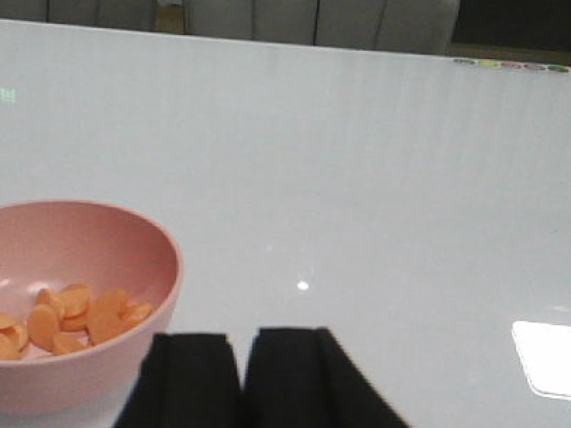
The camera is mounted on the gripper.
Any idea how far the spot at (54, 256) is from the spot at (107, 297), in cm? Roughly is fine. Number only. 4
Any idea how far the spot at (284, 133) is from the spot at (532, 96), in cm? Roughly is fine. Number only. 31
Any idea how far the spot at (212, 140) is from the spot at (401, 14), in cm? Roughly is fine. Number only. 72
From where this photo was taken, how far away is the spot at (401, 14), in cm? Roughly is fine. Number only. 122
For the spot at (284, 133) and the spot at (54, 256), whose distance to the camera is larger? spot at (284, 133)
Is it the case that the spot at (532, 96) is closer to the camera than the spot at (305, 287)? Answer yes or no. No
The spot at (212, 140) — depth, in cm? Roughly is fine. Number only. 61
